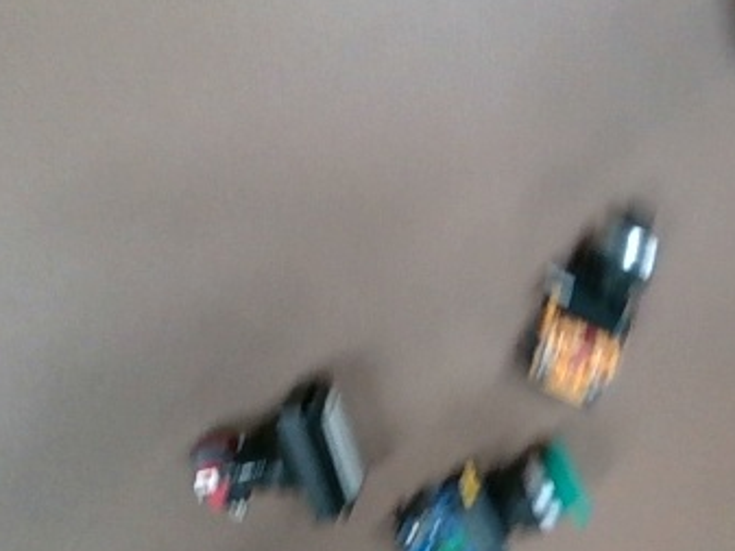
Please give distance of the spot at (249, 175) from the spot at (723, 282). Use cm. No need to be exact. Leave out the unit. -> 20
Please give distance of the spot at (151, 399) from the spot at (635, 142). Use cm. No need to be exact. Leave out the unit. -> 22
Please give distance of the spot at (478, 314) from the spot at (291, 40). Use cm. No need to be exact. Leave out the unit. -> 13
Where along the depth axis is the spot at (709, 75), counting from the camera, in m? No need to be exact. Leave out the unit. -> 0.33
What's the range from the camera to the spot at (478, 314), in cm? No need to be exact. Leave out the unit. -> 34
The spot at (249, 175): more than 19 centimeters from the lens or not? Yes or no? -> Yes.
